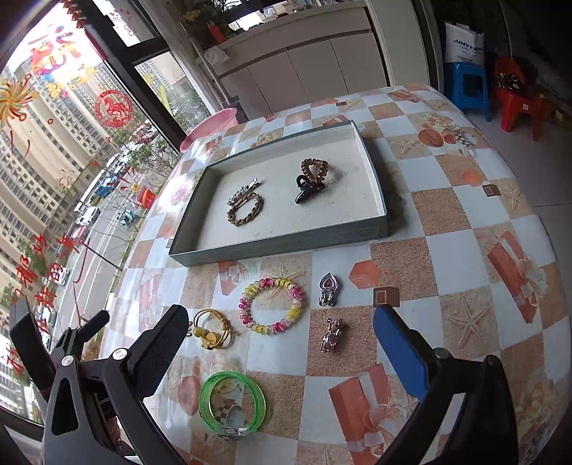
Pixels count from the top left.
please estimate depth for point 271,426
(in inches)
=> Approximately 6.1 inches.
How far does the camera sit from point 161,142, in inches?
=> Approximately 43.6 inches.
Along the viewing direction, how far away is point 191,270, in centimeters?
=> Approximately 31.2 centimeters.
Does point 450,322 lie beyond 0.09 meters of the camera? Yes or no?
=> Yes.
